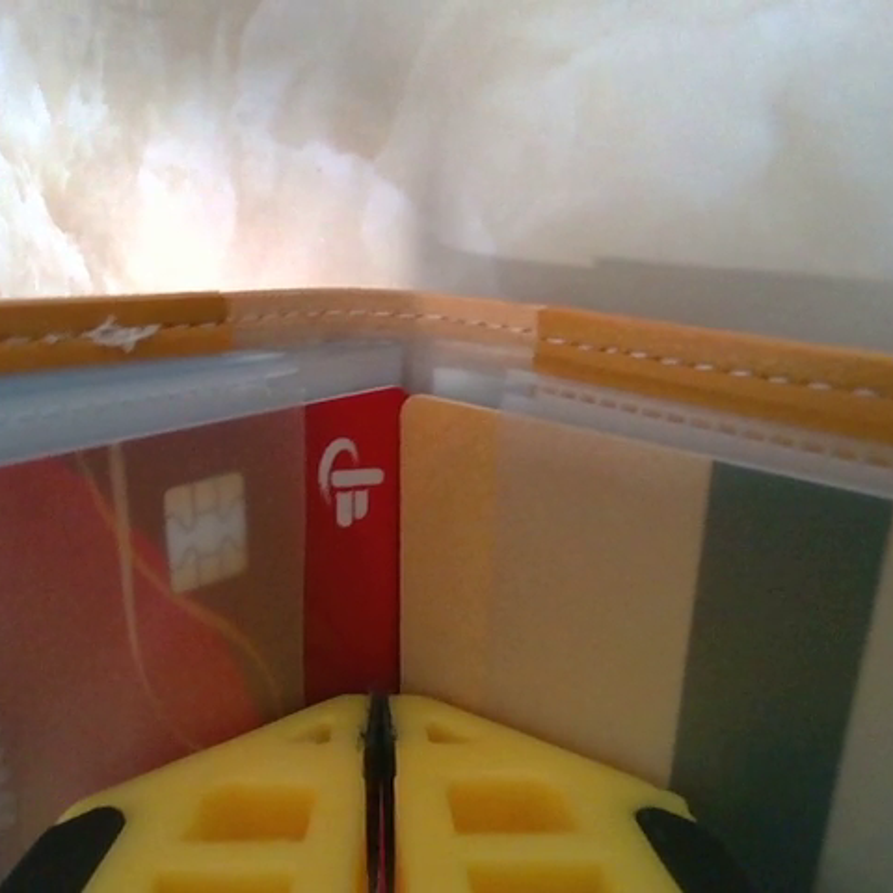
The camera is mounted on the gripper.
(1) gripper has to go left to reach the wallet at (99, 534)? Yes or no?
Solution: Yes.
